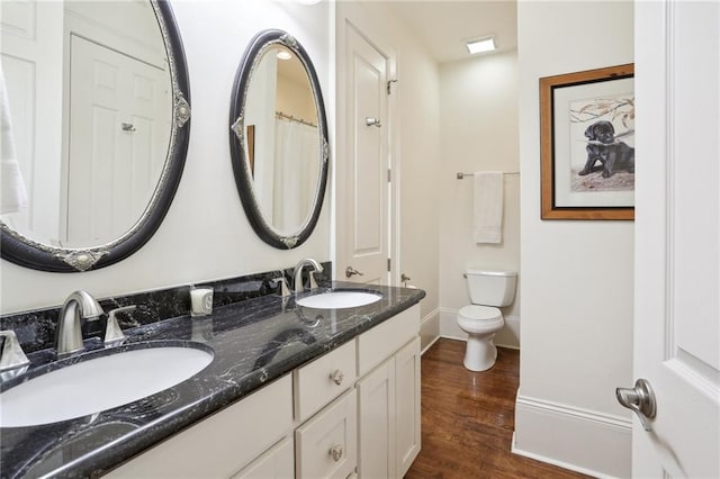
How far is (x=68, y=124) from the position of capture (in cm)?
94

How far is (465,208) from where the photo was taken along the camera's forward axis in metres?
3.54

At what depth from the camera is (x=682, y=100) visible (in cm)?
51

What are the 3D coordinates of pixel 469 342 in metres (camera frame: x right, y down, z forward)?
(0.88, 0.83, 2.93)

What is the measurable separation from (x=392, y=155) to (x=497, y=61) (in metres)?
1.64

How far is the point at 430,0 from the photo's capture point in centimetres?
254

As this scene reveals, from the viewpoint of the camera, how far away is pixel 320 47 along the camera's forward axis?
193cm

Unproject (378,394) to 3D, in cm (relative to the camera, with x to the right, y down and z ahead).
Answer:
(7, 56, 133)

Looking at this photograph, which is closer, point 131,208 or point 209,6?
point 131,208

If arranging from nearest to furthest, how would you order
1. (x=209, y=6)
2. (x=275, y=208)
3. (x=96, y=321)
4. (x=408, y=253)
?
(x=96, y=321), (x=209, y=6), (x=275, y=208), (x=408, y=253)

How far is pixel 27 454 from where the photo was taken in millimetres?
499

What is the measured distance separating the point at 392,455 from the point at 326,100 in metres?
1.73

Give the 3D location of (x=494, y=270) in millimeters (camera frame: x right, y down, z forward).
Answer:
(1232, 284, 3338)

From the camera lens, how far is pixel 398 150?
269 cm

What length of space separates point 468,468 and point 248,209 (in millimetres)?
1593

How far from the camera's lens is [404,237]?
280 cm

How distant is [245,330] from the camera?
3.48 ft

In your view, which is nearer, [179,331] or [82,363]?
[82,363]

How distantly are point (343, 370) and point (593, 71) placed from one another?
1797 millimetres

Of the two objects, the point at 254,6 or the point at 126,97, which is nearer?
the point at 126,97

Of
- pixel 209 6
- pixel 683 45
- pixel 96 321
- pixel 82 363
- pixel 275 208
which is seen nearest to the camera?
pixel 683 45

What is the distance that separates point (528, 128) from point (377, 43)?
1.17 m

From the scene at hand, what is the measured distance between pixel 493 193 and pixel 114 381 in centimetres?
311
